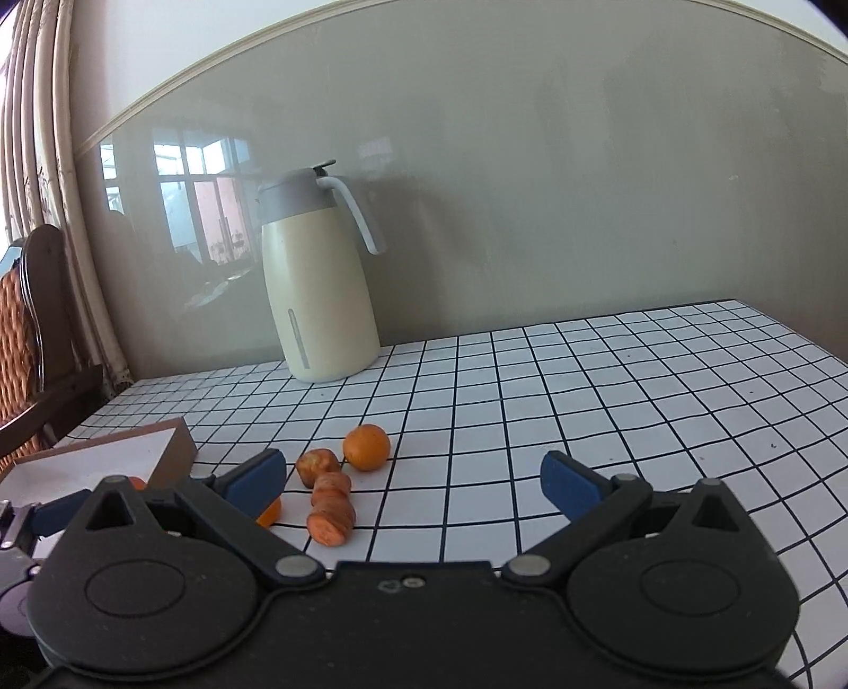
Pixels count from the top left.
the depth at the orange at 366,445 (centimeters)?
Around 30.4 cm
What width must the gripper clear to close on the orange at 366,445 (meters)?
Around 0.037 m
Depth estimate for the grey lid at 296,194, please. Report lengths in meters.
Around 0.426 m
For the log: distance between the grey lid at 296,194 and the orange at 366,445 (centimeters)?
Around 30.8 cm
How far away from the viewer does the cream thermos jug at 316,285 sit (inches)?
Around 18.0 in
